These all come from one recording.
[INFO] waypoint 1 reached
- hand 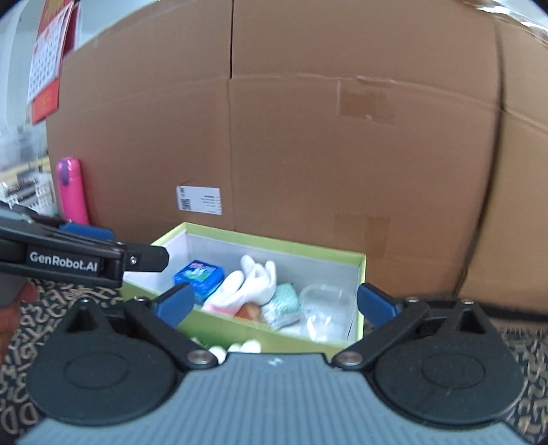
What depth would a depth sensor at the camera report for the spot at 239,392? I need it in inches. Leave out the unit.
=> 1.8
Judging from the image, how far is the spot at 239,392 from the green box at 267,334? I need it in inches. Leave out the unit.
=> 6.6
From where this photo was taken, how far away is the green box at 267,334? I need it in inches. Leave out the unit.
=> 7.9
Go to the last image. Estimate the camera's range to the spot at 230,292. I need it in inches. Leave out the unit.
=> 11.8
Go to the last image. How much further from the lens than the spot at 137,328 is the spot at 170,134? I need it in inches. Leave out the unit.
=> 10.6
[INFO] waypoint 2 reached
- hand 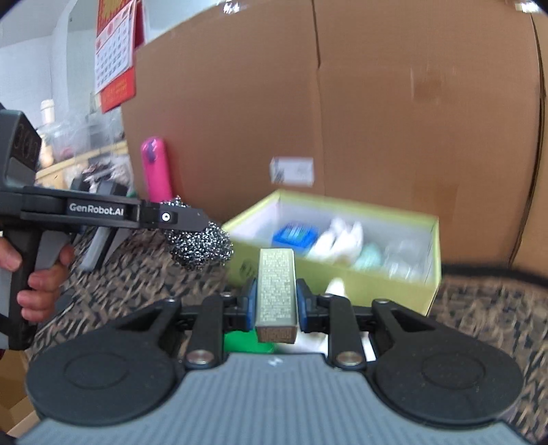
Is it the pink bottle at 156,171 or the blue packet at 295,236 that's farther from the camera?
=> pink bottle
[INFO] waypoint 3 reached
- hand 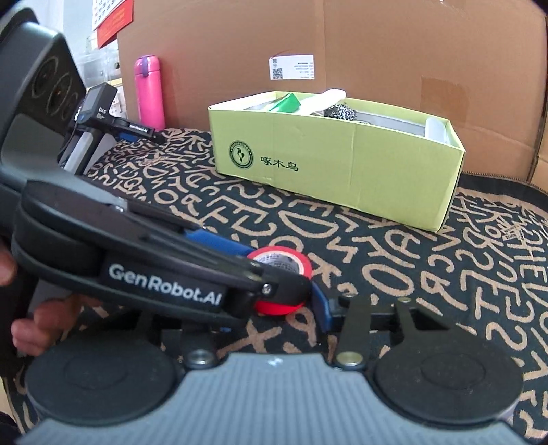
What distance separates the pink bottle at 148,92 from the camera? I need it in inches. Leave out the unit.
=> 19.3
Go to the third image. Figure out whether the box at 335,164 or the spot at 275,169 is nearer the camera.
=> box at 335,164
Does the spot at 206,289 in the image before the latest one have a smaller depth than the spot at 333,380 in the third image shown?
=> no
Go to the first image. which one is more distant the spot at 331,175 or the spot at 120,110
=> spot at 120,110
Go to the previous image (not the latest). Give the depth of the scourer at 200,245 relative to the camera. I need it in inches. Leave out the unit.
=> 7.2
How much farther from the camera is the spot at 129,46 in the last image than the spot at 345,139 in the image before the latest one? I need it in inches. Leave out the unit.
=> 6.2
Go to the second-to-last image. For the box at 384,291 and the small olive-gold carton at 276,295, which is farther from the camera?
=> box
